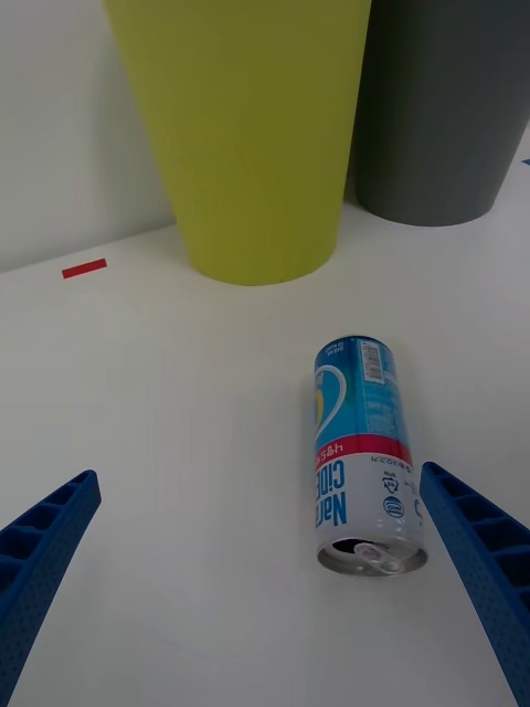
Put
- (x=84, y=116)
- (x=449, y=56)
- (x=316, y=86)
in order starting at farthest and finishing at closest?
(x=84, y=116), (x=449, y=56), (x=316, y=86)

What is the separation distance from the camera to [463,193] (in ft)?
1.387

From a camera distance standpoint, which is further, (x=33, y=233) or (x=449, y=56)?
(x=33, y=233)

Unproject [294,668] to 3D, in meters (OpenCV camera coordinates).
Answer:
(0.014, 0.142, 0.195)

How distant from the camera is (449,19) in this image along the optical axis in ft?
1.046

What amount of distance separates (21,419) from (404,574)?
0.908ft

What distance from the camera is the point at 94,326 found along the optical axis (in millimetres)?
390

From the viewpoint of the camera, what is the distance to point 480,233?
437mm

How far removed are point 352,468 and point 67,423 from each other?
8.19 inches

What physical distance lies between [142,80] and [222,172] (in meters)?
0.079

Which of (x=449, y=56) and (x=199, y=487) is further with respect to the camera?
(x=449, y=56)

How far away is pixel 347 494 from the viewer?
208mm

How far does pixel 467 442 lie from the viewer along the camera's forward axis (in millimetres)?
271

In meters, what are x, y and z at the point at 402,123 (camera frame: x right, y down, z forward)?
(0.126, -0.211, 0.391)

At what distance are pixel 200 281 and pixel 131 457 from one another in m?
0.200

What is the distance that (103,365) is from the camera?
0.352 m

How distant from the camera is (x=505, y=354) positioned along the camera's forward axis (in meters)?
0.321
